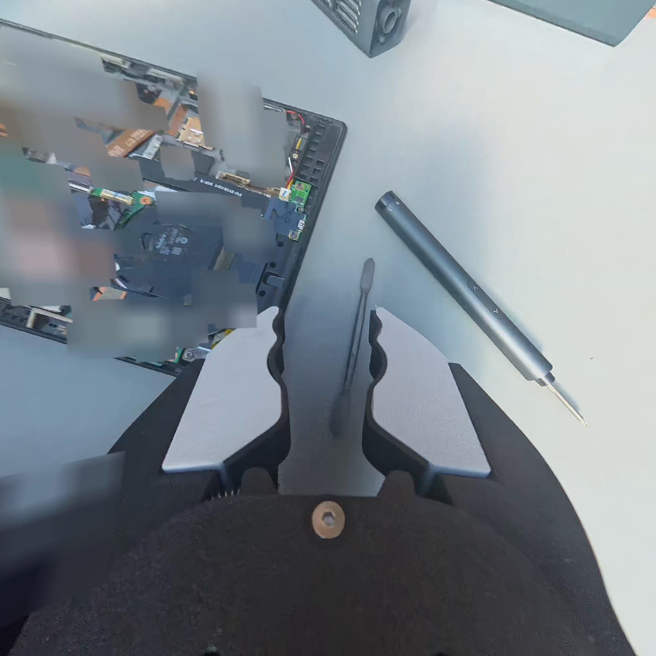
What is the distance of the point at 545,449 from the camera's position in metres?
0.169

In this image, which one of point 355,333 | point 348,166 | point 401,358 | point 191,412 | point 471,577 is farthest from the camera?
point 348,166

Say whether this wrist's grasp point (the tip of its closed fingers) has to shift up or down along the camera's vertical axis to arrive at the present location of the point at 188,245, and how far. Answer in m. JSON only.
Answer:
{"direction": "up", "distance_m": 0.043}

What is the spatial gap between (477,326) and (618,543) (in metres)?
0.143

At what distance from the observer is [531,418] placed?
173 mm

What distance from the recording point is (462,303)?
0.182m

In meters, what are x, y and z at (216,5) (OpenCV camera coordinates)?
(-0.098, -0.284, 0.242)

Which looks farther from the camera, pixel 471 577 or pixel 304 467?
pixel 304 467

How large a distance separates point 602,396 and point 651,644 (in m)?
0.128

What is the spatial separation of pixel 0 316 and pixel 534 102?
16.80 inches

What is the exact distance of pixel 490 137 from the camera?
0.228m

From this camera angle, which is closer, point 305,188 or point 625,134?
point 305,188

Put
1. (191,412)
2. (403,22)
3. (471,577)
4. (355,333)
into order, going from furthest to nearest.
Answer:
(403,22)
(355,333)
(191,412)
(471,577)

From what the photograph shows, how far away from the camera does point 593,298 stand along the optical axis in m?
0.197

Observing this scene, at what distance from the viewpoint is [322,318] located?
180 mm

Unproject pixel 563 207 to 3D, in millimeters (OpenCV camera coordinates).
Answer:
(184, -94, 215)

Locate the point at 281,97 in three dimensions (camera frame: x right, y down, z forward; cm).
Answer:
(-3.8, -18.6, 22.2)

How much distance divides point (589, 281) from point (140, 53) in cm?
39.1

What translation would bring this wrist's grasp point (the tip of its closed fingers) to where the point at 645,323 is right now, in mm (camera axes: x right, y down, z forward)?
(225, 5, 50)

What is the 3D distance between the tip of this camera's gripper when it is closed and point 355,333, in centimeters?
4.0

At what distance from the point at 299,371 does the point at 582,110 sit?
0.335 meters

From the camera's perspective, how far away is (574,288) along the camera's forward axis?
0.650ft

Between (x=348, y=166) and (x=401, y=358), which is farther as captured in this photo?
(x=348, y=166)

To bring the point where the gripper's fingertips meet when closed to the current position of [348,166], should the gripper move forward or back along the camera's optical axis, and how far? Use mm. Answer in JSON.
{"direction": "forward", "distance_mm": 67}

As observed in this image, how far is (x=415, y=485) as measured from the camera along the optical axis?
66 mm

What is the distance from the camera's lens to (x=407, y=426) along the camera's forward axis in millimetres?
71

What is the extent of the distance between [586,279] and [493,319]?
0.306 ft
